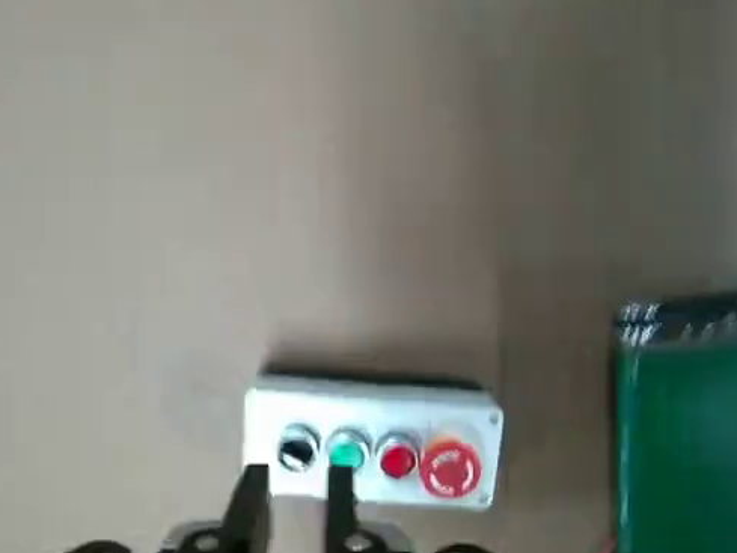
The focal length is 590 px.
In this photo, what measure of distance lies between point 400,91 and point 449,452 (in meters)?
0.250

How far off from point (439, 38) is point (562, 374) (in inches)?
10.35

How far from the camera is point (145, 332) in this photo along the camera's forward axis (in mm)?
435

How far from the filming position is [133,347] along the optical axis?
43.6 cm

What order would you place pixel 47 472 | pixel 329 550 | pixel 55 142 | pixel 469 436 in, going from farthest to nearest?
1. pixel 47 472
2. pixel 55 142
3. pixel 469 436
4. pixel 329 550

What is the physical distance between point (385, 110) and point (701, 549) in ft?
1.240

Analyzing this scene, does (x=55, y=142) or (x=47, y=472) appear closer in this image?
(x=55, y=142)

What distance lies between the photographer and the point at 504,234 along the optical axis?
438 millimetres

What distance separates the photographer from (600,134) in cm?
43.3

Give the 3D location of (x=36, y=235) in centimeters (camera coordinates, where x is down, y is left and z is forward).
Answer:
(-3.1, 24.8, 42.2)

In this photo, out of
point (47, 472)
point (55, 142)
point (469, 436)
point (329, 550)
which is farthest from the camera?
point (47, 472)

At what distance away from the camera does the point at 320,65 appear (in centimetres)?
41.7

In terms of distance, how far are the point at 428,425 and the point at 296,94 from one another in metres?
0.247

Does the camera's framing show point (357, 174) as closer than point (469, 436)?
No

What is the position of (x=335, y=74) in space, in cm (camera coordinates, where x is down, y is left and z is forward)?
(-14.2, 2.4, 41.8)

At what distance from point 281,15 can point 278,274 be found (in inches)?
7.16

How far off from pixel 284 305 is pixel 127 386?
0.456ft

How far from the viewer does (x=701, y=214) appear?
0.443 m

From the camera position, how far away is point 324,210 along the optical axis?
0.430m

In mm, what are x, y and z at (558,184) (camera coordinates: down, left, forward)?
(-66, -137, 436)

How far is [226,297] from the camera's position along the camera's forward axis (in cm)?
43.4

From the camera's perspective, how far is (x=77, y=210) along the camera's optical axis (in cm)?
42.1
